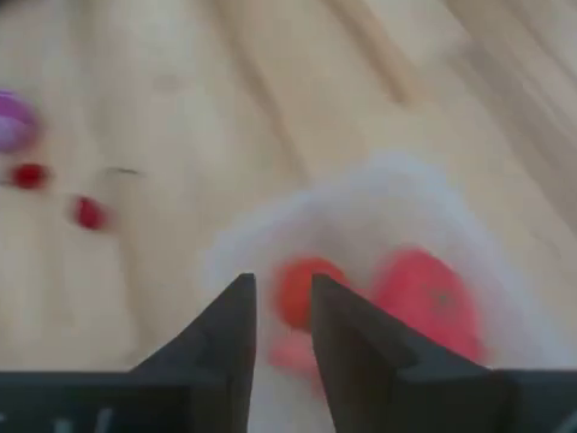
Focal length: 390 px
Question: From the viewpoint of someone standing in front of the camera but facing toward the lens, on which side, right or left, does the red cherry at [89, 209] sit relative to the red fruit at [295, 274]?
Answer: right

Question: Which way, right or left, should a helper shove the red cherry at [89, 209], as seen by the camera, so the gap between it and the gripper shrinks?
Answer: right

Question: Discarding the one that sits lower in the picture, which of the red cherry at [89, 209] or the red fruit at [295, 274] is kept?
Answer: the red cherry

